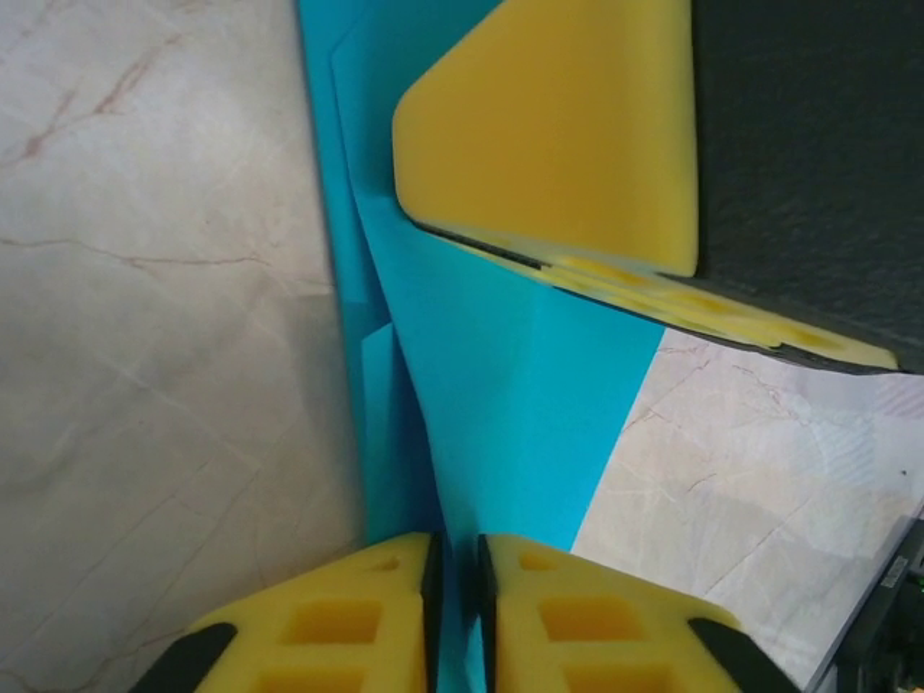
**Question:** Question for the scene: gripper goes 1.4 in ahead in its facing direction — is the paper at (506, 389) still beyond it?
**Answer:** No

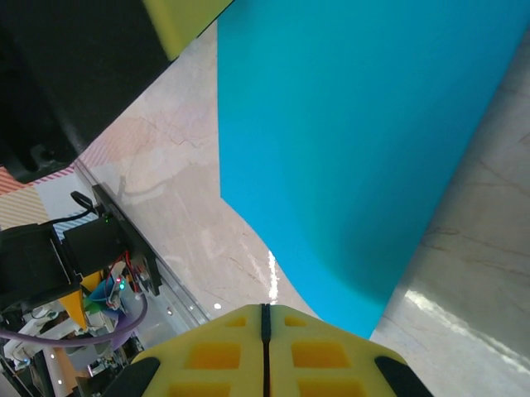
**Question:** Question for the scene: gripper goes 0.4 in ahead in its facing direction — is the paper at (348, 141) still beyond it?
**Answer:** Yes

